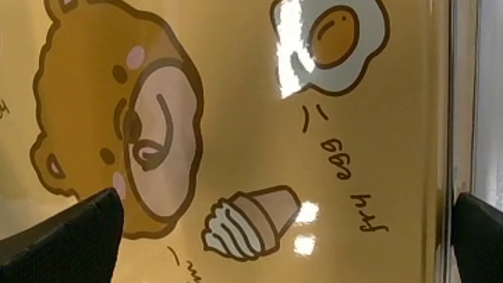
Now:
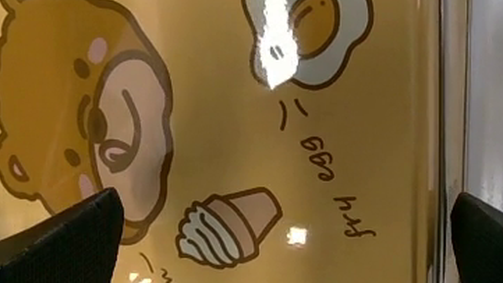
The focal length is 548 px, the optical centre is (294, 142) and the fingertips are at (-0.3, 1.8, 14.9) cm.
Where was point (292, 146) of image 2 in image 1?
[313, 147]
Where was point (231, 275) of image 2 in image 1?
[253, 267]
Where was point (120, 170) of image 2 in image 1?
[152, 169]
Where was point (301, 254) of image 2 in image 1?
[319, 248]
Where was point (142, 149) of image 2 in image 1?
[173, 149]
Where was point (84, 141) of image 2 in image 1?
[119, 141]
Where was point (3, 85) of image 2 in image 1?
[45, 89]
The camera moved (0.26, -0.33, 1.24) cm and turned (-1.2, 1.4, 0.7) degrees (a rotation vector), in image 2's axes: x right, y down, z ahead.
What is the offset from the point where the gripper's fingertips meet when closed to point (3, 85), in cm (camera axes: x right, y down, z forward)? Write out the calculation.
Same point in image 1: (45, 89)
Lens distortion: small, but the parallax is too slight for a reliable depth
Estimated depth ≈ 16.7 cm
Right of the camera = (x − centre x) × depth ÷ focal length = (3 − 294) × 16.7 ÷ 548 = -8.9 cm
Down from the camera = (y − centre y) × depth ÷ focal length = (85 − 142) × 16.7 ÷ 548 = -1.7 cm
Offset = (right, down, depth) − fingertips = (-8.9, -1.7, 16.7) − (-0.3, 1.8, 14.9) = (-8.6, -3.5, 1.8) cm
If I closed now, would that point be between the fingertips? no
